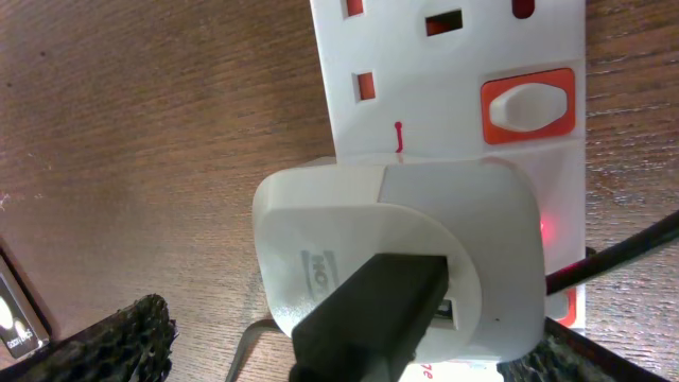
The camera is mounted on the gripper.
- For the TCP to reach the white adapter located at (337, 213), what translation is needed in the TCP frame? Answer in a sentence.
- To touch the white adapter located at (337, 213), the robot must shift its gripper 1 millimeter right, 36 millimeters up and 8 millimeters back.
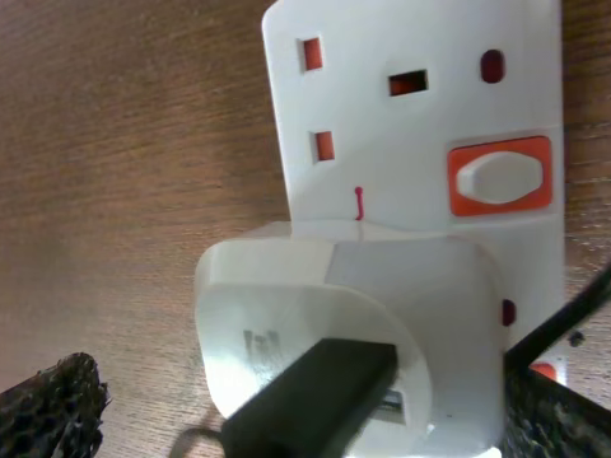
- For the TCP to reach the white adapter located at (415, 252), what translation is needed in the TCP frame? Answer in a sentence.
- To touch the white adapter located at (415, 252), the robot must shift its gripper 22 millimeters right, 35 millimeters up and 4 millimeters back.
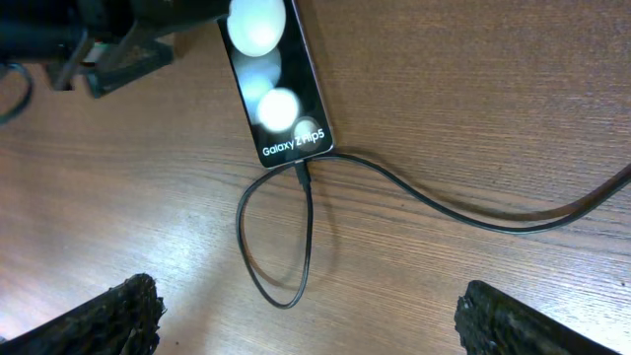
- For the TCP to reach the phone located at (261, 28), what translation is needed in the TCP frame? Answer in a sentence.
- To touch the phone, the robot must shift its gripper 42 millimeters left, 73 millimeters up and 210 millimeters forward.
